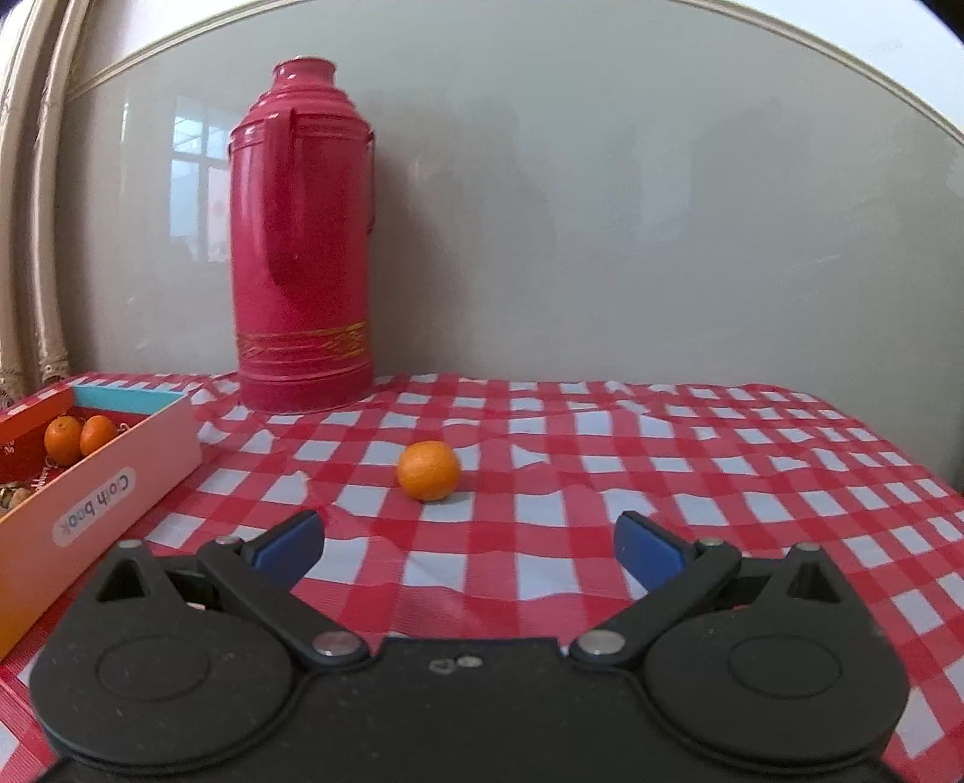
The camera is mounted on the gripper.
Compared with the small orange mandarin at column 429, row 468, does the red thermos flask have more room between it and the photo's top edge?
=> no
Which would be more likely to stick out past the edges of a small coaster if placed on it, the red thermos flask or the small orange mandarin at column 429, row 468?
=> the red thermos flask
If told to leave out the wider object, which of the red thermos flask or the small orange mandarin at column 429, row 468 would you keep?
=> the small orange mandarin
